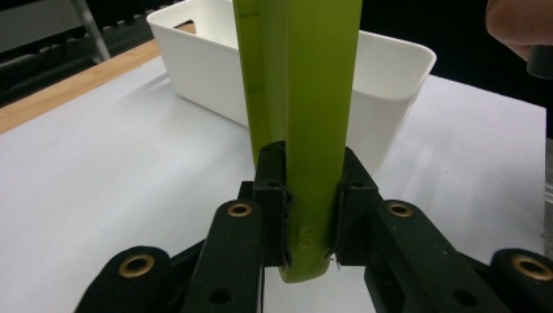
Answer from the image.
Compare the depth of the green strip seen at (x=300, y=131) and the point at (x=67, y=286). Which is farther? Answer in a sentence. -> Of the green strip seen at (x=300, y=131) and the point at (x=67, y=286), the one with the larger depth is the point at (x=67, y=286).
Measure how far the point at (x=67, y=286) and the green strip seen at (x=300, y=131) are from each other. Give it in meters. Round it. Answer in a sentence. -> The direct distance between the point at (x=67, y=286) and the green strip seen at (x=300, y=131) works out to 0.22 m.
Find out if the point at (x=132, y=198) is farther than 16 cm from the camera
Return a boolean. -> True
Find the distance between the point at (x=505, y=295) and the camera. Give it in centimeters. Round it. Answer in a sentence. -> In this image, the depth of the point at (x=505, y=295) is roughly 5 cm.
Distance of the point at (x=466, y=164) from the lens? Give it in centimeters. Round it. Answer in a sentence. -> The distance from the camera to the point at (x=466, y=164) is 28 cm.
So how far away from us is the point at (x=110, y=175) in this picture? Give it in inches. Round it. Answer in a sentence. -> Looking through the camera, the point at (x=110, y=175) is about 11 in away.
